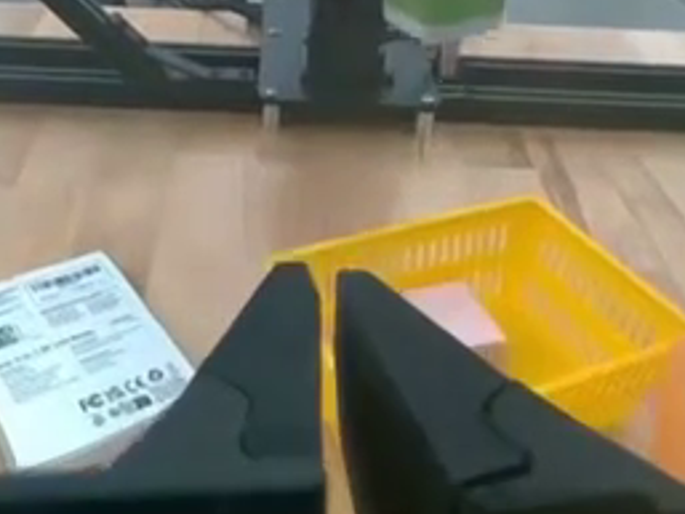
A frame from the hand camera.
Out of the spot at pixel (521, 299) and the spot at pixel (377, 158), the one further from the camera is the spot at pixel (377, 158).
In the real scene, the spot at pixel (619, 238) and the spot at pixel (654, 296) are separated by 144 mm, point to point.
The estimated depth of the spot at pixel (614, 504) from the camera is 49 mm.
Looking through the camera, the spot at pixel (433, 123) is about 614 mm away.
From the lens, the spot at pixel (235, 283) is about 456 mm away.
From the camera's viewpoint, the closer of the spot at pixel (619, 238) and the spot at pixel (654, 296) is the spot at pixel (654, 296).
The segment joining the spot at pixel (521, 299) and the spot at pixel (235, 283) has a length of 146 mm.
